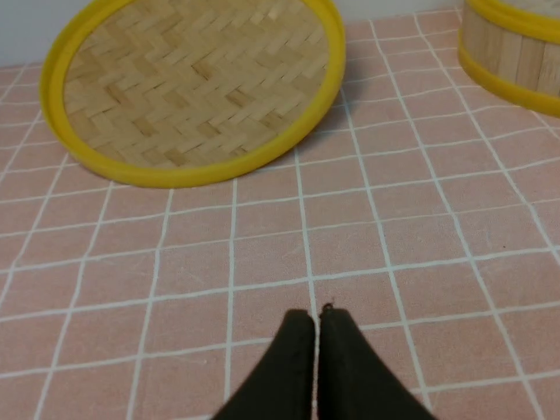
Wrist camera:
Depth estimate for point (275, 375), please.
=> around 0.086 m
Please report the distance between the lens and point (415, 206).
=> around 0.343 m
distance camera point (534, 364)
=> around 0.248 m
